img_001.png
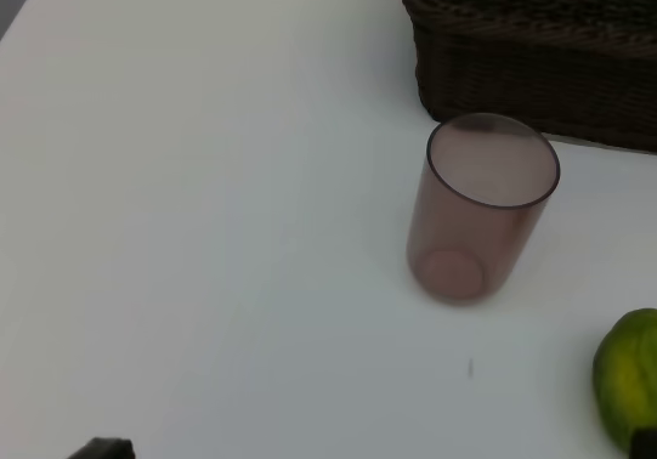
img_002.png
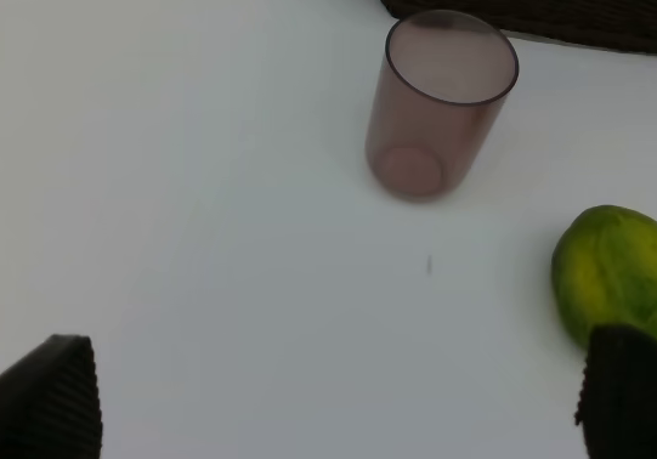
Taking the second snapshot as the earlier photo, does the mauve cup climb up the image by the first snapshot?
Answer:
no
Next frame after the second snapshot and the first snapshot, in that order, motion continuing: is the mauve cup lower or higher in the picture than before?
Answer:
lower
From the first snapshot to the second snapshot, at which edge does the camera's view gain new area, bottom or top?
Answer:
bottom
